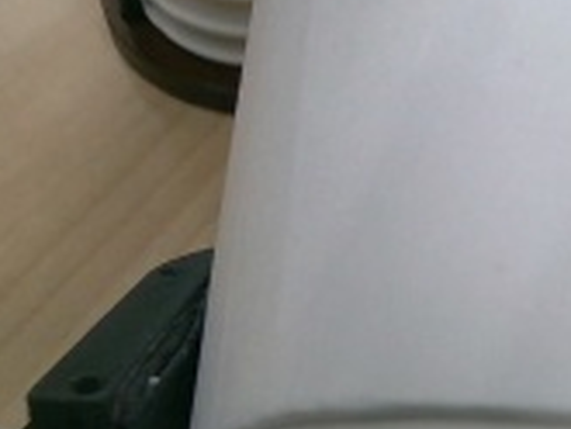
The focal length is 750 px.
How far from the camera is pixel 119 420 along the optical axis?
70 millimetres

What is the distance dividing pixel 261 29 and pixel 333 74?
0.017 meters

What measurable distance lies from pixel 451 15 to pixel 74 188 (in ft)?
0.603

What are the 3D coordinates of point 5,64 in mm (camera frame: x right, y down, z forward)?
(-86, -47, 262)

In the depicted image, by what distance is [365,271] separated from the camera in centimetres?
6.1

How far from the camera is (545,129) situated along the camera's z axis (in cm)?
5.9

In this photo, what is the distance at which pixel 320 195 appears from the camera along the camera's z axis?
66 millimetres

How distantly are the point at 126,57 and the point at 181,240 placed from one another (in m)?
0.071

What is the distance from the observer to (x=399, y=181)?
62mm

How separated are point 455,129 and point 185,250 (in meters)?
0.165

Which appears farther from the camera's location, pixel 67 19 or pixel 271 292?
pixel 67 19

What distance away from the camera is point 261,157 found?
0.245ft

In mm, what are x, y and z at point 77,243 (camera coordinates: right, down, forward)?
(-56, 9, 223)

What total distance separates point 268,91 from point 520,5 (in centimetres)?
2.6

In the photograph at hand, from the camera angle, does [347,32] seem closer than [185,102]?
Yes

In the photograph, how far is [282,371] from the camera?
62mm

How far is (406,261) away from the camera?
0.059 m

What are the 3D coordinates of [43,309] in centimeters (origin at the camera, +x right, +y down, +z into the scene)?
(-6.2, 2.5, 21.1)

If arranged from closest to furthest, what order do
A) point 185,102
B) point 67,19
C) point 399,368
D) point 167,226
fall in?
point 399,368 < point 167,226 < point 185,102 < point 67,19

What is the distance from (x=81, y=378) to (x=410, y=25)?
44mm

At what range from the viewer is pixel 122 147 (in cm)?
24.2

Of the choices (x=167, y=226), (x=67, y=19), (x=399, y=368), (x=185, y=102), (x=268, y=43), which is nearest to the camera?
(x=399, y=368)
